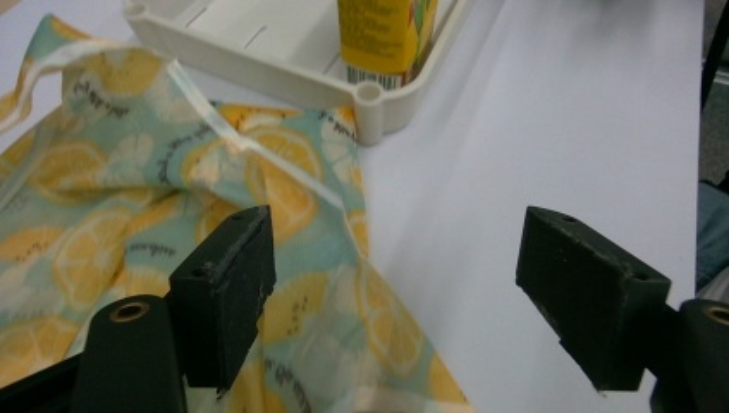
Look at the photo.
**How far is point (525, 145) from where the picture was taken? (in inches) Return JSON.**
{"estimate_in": 8.8}

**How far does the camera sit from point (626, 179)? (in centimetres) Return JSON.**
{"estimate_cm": 21.2}

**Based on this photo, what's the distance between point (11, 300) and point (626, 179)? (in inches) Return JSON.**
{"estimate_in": 12.6}

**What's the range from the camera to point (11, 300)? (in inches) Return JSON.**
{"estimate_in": 6.7}

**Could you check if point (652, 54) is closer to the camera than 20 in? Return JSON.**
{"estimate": true}

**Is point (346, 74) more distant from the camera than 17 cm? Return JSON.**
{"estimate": true}

